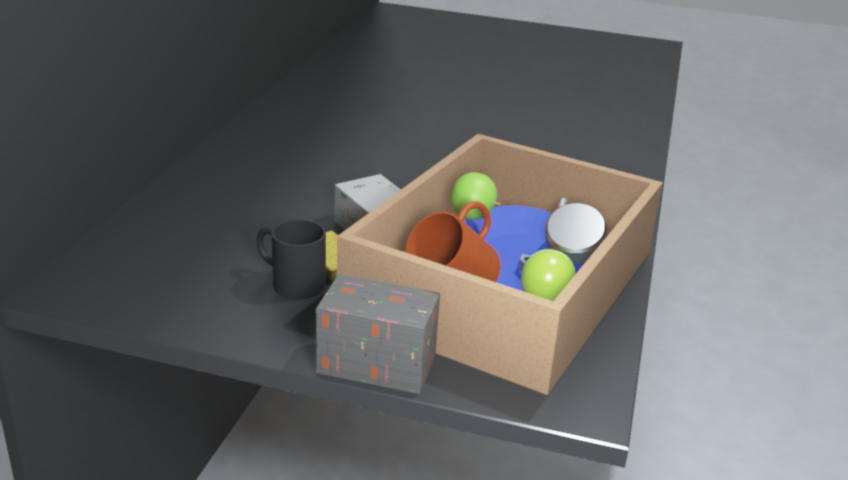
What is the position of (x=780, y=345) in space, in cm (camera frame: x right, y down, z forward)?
(93.8, 27.8, 247.4)

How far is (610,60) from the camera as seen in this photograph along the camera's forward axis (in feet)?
7.280

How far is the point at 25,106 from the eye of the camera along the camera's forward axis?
1198mm

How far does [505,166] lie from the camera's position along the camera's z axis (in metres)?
1.470

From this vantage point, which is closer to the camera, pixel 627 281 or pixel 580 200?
pixel 627 281

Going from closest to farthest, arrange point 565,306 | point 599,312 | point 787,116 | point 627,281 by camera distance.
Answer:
point 565,306, point 599,312, point 627,281, point 787,116

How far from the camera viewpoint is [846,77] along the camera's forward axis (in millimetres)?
4426

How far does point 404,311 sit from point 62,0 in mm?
618

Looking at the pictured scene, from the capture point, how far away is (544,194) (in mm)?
1456

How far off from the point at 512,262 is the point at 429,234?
0.148 meters

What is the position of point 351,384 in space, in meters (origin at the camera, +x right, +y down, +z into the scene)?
(-0.086, 0.171, 1.114)

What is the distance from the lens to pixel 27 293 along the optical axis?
4.078 feet

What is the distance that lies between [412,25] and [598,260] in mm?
1365

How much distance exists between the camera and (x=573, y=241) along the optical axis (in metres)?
1.283

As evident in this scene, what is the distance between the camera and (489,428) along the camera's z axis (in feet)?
3.550

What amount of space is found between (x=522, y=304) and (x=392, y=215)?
0.266m

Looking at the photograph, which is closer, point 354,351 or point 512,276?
point 354,351
